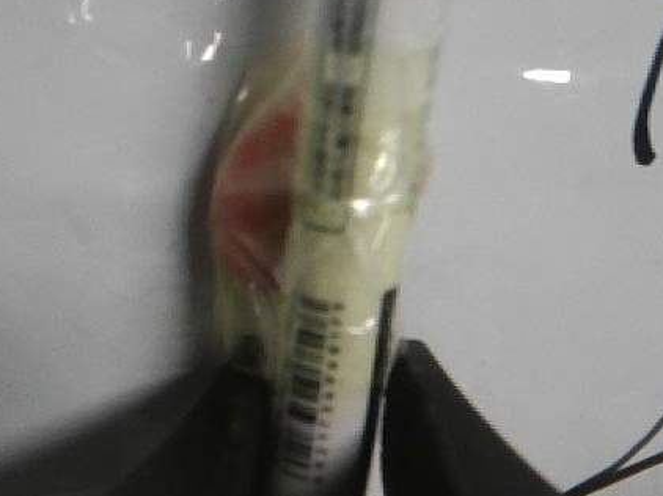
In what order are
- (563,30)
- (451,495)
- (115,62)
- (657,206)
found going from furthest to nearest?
(657,206), (563,30), (115,62), (451,495)

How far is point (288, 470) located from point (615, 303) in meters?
0.078

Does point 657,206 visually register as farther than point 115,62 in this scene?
Yes

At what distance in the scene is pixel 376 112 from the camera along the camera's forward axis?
86 mm

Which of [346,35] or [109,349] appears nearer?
[346,35]

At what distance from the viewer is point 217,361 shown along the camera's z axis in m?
0.120

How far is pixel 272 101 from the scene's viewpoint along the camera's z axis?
0.100 m

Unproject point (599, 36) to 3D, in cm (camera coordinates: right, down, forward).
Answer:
(4.3, -3.4, 12.2)

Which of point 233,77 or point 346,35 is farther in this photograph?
point 233,77

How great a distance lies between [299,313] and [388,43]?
3.3 centimetres

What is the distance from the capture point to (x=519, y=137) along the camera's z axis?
4.91 inches

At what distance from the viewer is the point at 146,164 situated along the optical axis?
0.106 m

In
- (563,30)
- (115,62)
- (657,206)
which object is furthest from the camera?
(657,206)

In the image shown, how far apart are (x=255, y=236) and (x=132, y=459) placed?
4.6 cm

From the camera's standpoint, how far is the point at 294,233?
0.304 ft

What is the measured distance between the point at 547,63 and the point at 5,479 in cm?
10.3

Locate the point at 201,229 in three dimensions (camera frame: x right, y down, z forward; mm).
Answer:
(-19, -3, 112)

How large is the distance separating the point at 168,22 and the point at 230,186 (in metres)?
0.023

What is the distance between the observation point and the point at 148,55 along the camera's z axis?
0.100 metres

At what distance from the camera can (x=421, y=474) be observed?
8.4cm

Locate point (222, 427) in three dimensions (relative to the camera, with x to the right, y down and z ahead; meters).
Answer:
(-0.012, 0.020, 0.088)

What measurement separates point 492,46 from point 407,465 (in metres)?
0.063

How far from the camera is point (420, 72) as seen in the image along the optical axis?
88 mm
